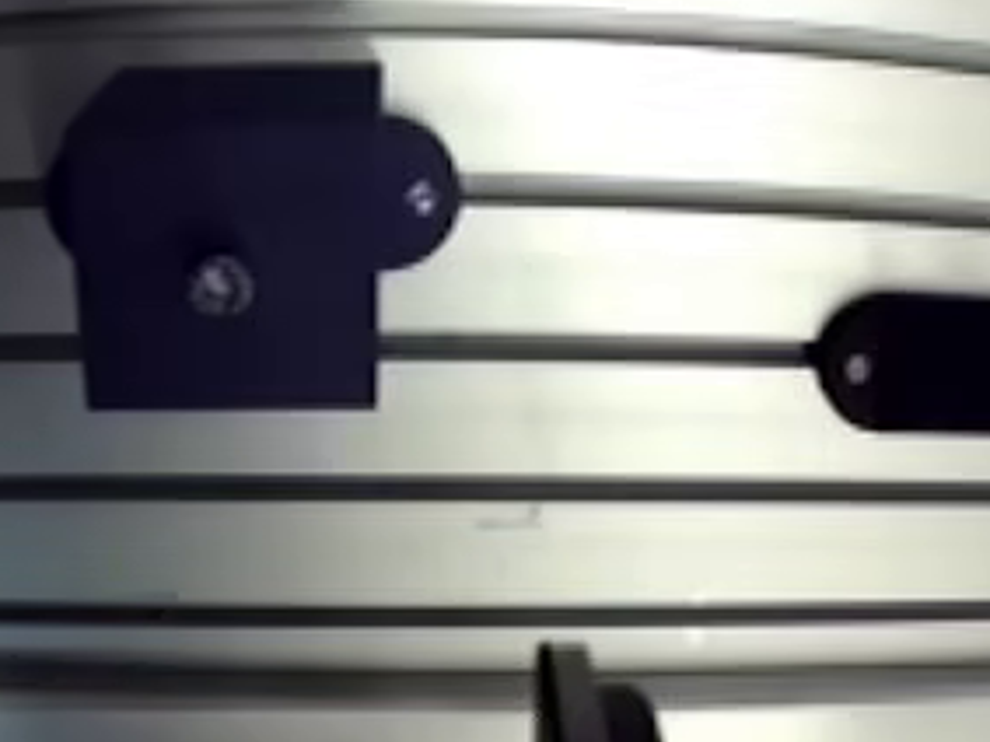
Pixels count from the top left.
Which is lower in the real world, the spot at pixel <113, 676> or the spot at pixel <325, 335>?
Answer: It's the spot at pixel <113, 676>.
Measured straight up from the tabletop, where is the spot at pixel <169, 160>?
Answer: It's 70 mm up.
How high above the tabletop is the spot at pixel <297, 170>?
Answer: It's 70 mm up.
